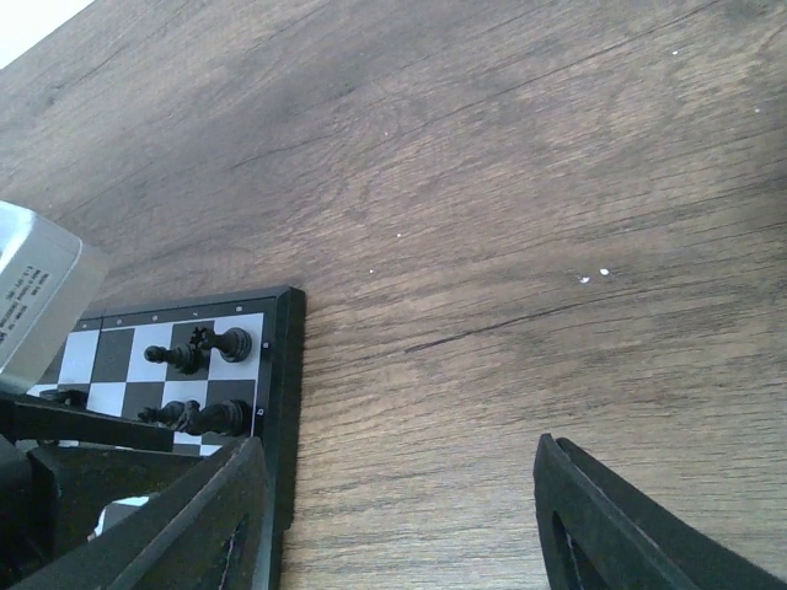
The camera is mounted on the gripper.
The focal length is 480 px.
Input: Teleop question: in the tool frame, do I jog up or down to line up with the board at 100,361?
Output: down
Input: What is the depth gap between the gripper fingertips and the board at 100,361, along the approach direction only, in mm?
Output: 168 mm
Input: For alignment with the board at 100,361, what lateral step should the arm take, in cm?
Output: left: 18 cm
